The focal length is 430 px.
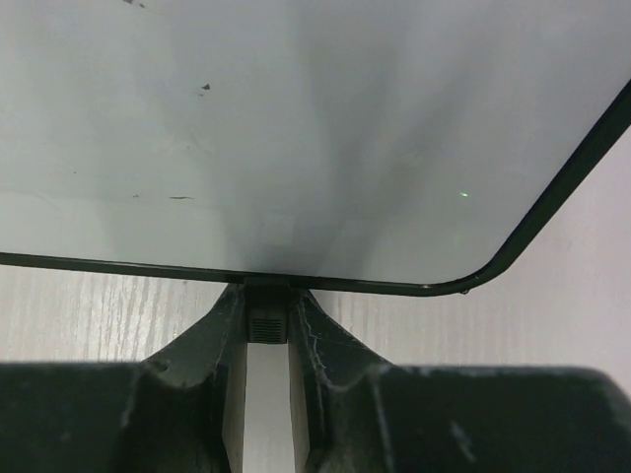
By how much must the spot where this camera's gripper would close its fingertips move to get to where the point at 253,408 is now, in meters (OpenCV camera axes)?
(-0.006, 0.044, 0.002)

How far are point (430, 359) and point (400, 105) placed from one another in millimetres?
106

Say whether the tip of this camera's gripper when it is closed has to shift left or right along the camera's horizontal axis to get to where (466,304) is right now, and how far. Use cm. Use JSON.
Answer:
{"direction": "right", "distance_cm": 7.1}

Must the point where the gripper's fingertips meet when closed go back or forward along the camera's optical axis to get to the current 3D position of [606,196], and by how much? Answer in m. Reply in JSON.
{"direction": "forward", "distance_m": 0.019}

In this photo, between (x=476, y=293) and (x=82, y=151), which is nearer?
(x=82, y=151)

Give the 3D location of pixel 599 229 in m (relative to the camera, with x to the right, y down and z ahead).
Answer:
(0.104, -0.003, 0.166)

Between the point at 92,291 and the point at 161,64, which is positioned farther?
the point at 92,291

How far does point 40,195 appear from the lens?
9.5cm

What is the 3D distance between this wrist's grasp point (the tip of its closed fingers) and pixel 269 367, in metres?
0.030

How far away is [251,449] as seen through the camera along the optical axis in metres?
0.150

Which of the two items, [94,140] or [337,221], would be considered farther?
[337,221]

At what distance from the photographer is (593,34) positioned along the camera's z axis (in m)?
0.071

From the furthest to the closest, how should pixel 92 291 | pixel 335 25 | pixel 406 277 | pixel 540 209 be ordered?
pixel 92 291 → pixel 406 277 → pixel 540 209 → pixel 335 25

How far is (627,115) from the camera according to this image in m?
0.084

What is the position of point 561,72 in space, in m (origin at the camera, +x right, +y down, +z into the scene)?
(0.041, -0.028, 0.076)

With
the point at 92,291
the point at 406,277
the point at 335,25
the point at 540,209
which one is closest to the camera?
the point at 335,25

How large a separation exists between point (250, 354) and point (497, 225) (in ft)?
0.299

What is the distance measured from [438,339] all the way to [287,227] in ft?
0.270

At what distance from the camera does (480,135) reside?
86mm

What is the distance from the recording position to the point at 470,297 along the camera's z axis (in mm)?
160

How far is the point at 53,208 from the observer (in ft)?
0.323

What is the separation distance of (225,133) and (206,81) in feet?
0.039

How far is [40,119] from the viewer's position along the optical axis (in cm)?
7.8

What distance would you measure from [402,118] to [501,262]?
0.059 m

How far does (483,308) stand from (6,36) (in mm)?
158

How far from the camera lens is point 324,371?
7.2 cm

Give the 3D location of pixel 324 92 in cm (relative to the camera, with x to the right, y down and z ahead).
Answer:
(0.2, -2.6, 7.7)
